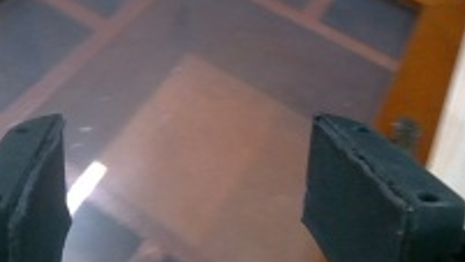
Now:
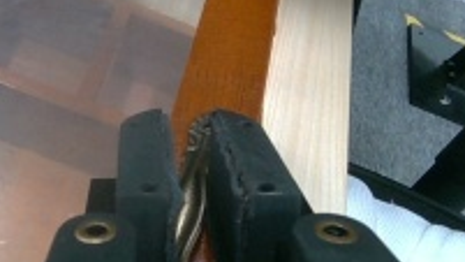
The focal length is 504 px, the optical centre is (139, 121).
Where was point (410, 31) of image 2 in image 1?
out of view
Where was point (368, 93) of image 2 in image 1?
out of view
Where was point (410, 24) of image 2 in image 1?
out of view
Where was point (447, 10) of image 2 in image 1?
out of view
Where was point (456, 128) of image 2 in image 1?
out of view
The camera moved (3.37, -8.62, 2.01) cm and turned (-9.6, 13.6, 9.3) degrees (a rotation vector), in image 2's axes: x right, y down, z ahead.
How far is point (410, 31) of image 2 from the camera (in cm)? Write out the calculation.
Same point in image 1: out of view, so can't triangulate
Estimated depth ≈ 156.2 cm
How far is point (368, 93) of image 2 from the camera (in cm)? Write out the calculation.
Same point in image 1: out of view, so can't triangulate
Estimated depth ≈ 139.2 cm
